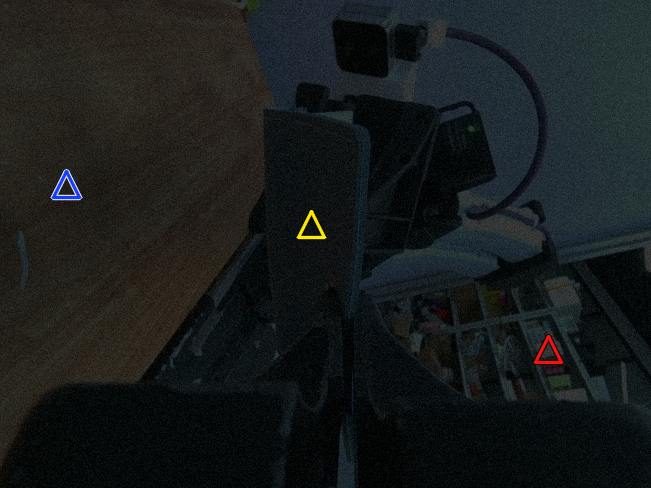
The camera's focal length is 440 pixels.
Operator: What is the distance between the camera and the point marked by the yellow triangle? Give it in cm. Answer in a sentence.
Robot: Seen from the camera, the point marked by the yellow triangle lies at a depth of 14.1 cm.
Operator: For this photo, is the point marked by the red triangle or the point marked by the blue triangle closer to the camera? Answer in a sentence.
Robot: Comparing the point marked by the red triangle with the point marked by the blue triangle, the nearer to the camera is the point marked by the blue triangle.
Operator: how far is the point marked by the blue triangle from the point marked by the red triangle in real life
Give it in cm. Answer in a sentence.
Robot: Going straight from the point marked by the red triangle to the point marked by the blue triangle covers 483.2 cm.
